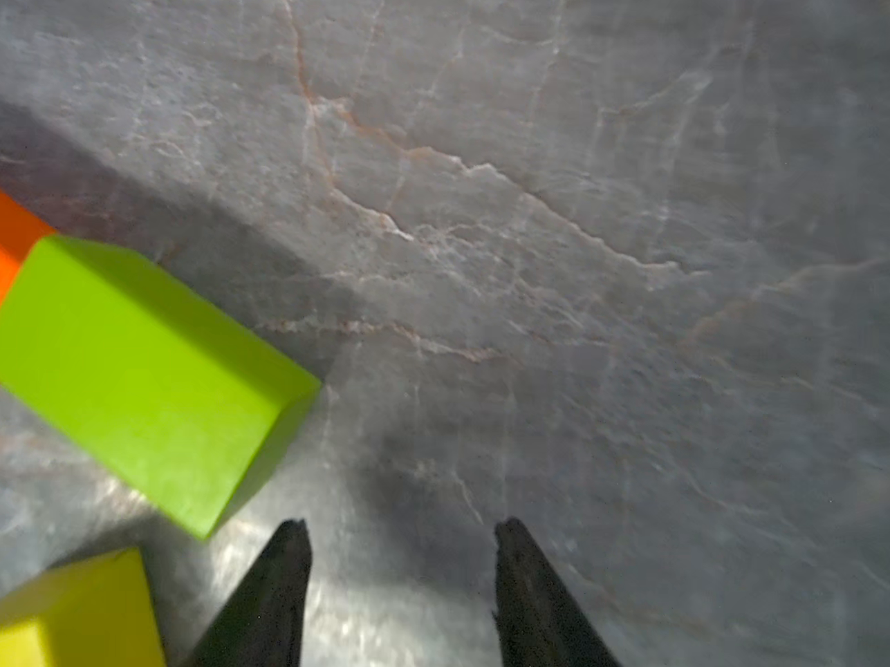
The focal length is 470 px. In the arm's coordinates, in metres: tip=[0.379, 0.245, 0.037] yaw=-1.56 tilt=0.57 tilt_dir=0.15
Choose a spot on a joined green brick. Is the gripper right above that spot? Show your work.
Joined green brick: at (145, 371)
Going straight down, the gripper lands at: (402, 518)
Offset right in the picture ≈ -0.046 m
Offset up in the picture ≈ 0.034 m
Picture right, in the arm's axes = (cos(yaw), sin(yaw)) = (cos(-1.56), sin(-1.56)) = (0.011, -1.000)
Picture up, in the arm's axes = (-sin(yaw), cos(yaw)) = (1.000, 0.011)
Move = offset right × picture right + offset up × picture up = -0.046 × (0.011, -1.000) + 0.034 × (1.000, 0.011) = (0.033, 0.046) m
Target = tip + move = (0.379, 0.245) + (0.033, 0.046) = (0.412, 0.291) m
Length of the move = √(0.033² + 0.046²) = 0.057 m
Lined up (within 0.02 m)? 0.057 ≥ 0.02, so no
